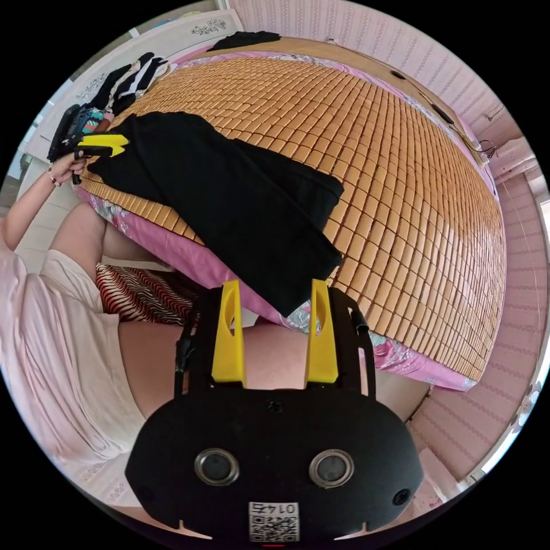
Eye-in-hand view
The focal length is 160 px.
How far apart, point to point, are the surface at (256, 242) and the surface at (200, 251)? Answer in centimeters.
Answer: ~9.4 cm
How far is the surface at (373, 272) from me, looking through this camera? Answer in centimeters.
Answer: About 23.4 cm from the camera.
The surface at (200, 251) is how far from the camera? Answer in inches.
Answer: I'd say 9.6 in.
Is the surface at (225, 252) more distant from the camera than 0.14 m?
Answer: Yes.
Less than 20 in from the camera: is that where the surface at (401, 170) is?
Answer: Yes.
